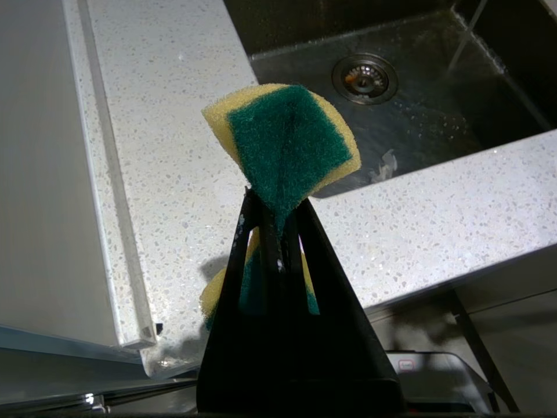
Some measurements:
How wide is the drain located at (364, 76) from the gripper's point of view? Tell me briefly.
Somewhere near 11.2 centimeters.
